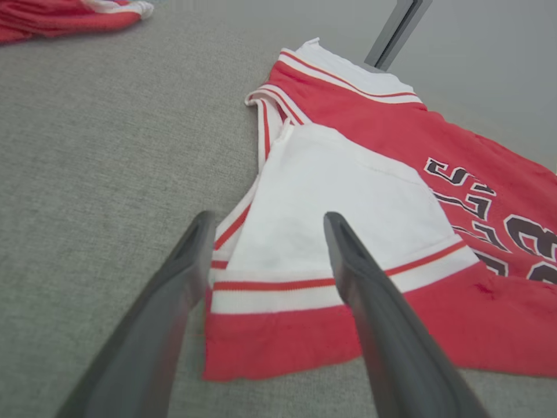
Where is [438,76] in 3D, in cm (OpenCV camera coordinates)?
(39.7, -32.6, 67.8)

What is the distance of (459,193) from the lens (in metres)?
0.229

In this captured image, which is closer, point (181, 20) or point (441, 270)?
point (441, 270)

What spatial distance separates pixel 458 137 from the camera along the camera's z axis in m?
0.274

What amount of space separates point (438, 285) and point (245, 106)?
0.176m

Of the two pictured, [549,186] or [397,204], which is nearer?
[397,204]

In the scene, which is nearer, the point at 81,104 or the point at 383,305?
the point at 383,305

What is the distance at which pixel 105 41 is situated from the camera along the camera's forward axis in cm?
21.1

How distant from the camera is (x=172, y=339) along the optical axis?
67mm

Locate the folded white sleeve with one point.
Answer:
(315, 209)

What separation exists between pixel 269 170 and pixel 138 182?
2.82 inches

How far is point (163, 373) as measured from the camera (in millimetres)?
63

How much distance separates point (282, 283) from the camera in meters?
0.130

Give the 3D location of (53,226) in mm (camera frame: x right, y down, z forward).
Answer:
(-102, 8, 126)

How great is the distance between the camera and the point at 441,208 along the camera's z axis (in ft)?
0.620

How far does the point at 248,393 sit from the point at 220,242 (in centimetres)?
6.4

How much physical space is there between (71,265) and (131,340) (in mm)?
84

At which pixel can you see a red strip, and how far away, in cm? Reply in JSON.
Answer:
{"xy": [13, 21], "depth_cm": 17.2}

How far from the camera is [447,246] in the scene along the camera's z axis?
170 millimetres
